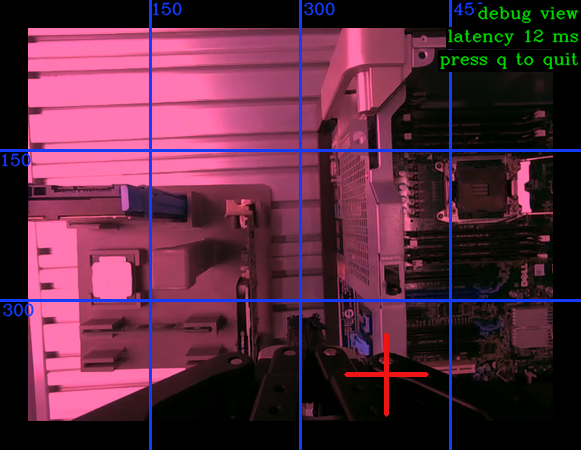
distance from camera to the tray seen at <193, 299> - 14.5 inches
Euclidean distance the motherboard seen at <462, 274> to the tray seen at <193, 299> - 12.0 inches
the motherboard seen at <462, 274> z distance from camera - 14.2 inches
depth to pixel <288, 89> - 14.6 inches
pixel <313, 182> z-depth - 14.7 inches
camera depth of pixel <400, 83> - 8.2 inches
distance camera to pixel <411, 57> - 8.2 inches
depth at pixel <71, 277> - 14.5 inches
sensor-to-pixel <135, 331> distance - 13.5 inches
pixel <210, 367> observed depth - 3.8 inches
